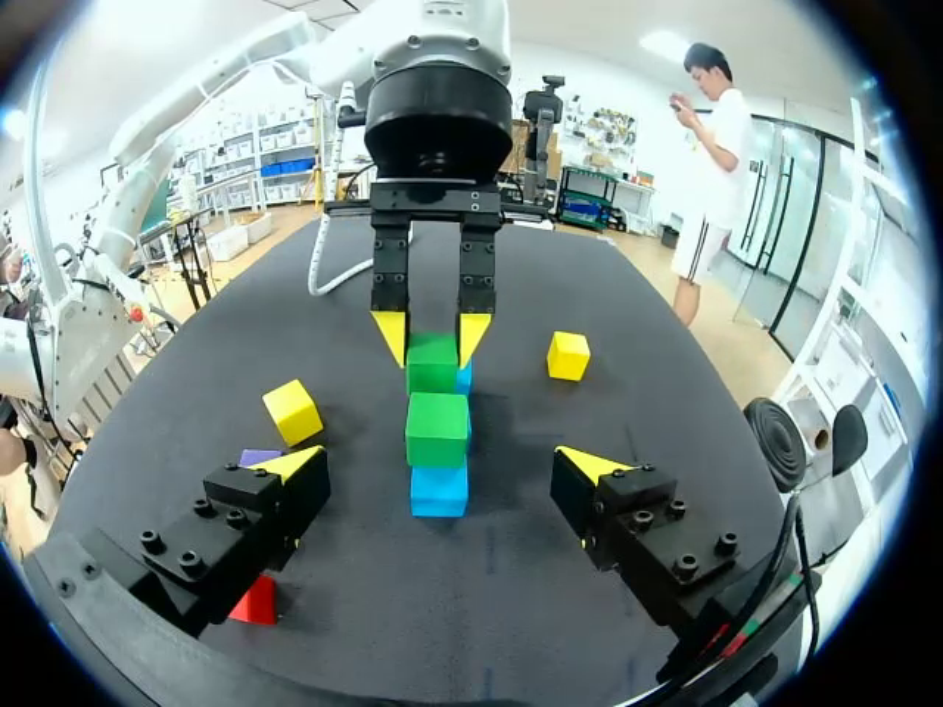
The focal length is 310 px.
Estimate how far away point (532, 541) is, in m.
0.151
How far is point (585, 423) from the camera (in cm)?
22.5
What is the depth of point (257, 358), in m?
0.259
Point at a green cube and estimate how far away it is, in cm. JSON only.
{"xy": [436, 420], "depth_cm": 15.1}
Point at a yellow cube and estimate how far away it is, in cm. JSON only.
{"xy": [289, 404], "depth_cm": 18.5}
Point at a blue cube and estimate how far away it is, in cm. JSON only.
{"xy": [439, 489], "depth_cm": 15.1}
